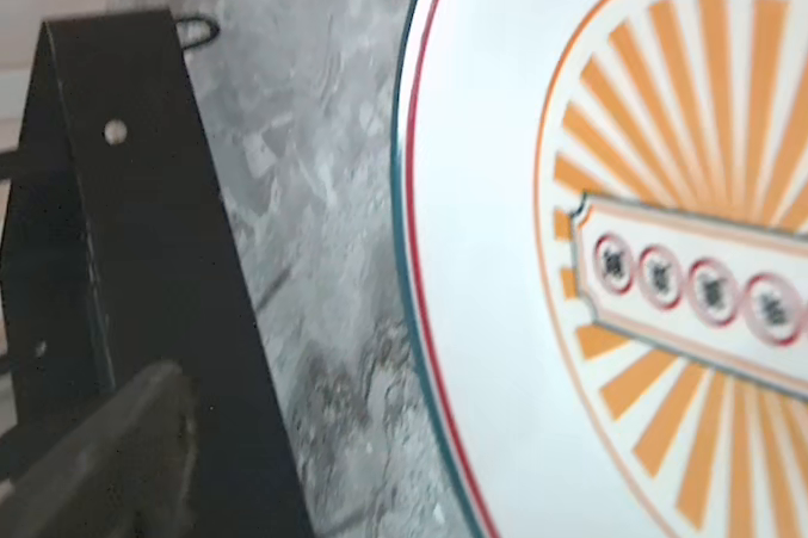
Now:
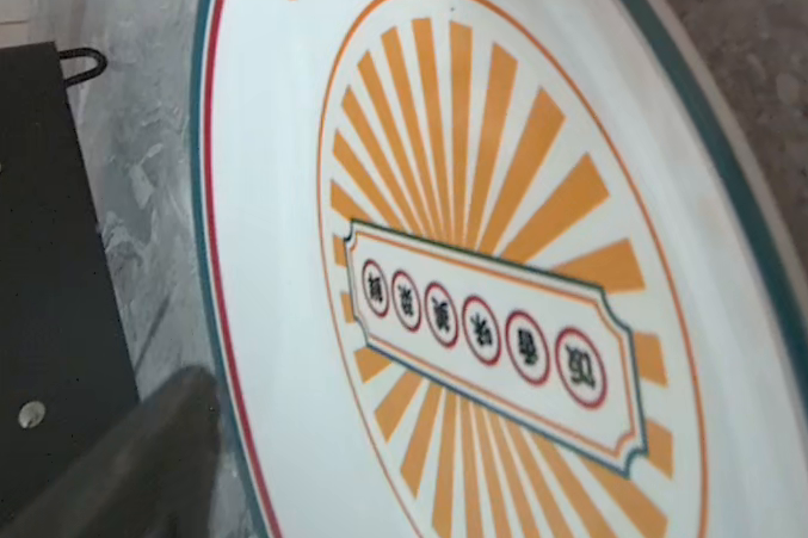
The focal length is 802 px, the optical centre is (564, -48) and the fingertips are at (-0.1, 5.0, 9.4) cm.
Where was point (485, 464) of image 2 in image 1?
[764, 446]
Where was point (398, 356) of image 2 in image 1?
[641, 334]
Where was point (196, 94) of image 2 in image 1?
[380, 61]
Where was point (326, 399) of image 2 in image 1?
[537, 375]
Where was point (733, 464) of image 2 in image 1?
out of view
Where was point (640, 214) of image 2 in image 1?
out of view
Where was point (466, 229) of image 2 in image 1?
[758, 205]
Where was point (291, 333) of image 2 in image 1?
[497, 307]
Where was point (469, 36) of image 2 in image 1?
[783, 6]
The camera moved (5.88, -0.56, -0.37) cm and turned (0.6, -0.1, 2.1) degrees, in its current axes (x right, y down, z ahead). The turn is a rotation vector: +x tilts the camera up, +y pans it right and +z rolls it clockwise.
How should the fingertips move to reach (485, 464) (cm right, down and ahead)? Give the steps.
In image 1: (764, 446)
Lens distortion: small
Without the rotation = (764, 446) rotated by (-0.6, 0.1, -2.1) degrees = (785, 450)
Shift in x = 785 − 485 = 300 px
Pixels from centre = 785 − 564 = 221 px
Depth = (focal length × move right − pixels from centre × move ahead) ÷ shift = (802 × 5.88 − 221 × (-0.37)) ÷ 300 = (4715.76 − (-81.77)) ÷ 300 = 4797.53 ÷ 300 = 16.0 cm
Right of the camera ≈ -1.6 cm
Down from the camera ≈ 9.6 cm
Offset = (right, down, depth) − fingertips = (-1.6, 9.6, 16.0) − (-0.1, 5.0, 9.4) = (-1.5, 4.6, 6.6) cm
Between the fingers? no
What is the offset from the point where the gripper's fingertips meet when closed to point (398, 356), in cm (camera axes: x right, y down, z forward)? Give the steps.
In image 1: (641, 334)
Lens distortion: small
Without the rotation = (641, 334) rotated by (-0.6, 0.1, -2.1) degrees = (657, 341)
Shift in x = 657 − 398 = 259 px
Pixels from centre = 657 − 564 = 93 px
Depth = (focal length × move right − pixels from centre × move ahead) ÷ shift = (802 × 5.88 − 93 × (-0.37)) ÷ 259 = (4715.76 − (-34.41)) ÷ 259 = 4750.17 ÷ 259 = 18.3 cm
Right of the camera ≈ -3.8 cm
Down from the camera ≈ 8.6 cm
Offset = (right, down, depth) − fingertips = (-3.8, 8.6, 18.3) − (-0.1, 5.0, 9.4) = (-3.7, 3.6, 8.9) cm
Between the fingers? no
